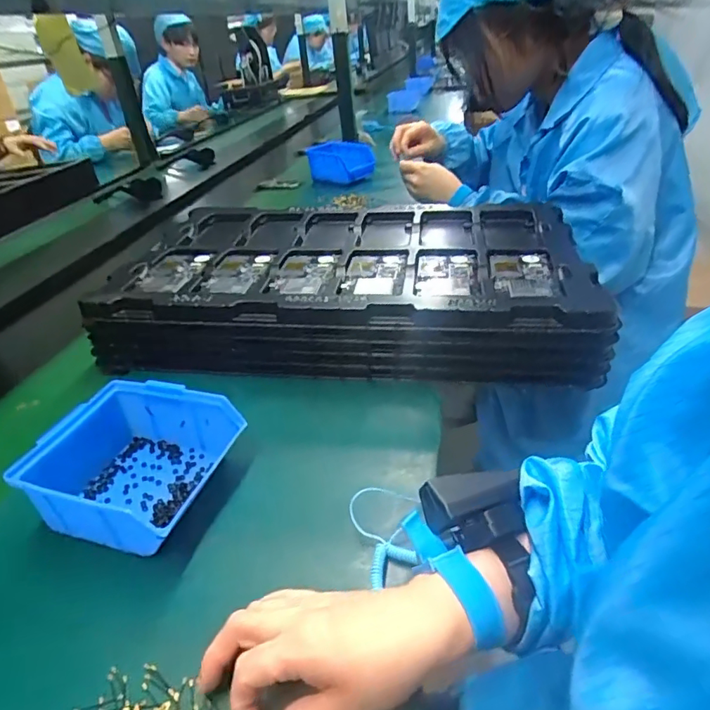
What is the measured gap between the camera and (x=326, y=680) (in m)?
0.252

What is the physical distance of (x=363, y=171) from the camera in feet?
3.743

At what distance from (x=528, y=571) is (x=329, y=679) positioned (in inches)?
4.84

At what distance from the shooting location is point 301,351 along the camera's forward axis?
0.525 meters

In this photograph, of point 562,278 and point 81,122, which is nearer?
point 562,278

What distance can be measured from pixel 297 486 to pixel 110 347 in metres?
0.280

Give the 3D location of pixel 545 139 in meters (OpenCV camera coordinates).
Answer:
(0.282, -0.319, 0.739)

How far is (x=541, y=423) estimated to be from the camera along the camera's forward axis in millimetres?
902

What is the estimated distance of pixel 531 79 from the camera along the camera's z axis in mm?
727

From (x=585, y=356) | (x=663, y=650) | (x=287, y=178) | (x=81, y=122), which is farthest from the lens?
(x=81, y=122)

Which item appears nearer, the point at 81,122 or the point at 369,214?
the point at 369,214

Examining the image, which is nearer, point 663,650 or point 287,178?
point 663,650

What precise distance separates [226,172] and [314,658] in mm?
1418

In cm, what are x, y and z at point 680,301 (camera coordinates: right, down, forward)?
(53.4, -8.7, 81.9)

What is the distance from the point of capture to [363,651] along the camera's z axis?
260mm

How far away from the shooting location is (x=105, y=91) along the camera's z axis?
184.7cm

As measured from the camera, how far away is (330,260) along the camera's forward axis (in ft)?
2.036

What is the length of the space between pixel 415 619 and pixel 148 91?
8.460 ft

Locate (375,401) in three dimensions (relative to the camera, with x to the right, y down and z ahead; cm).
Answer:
(2.1, 4.7, 51.2)

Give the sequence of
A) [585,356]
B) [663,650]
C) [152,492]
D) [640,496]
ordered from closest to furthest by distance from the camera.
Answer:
[663,650] → [640,496] → [152,492] → [585,356]

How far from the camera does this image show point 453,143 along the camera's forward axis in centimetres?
91.7

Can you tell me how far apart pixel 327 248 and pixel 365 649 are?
485mm

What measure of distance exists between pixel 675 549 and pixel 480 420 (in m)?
0.790
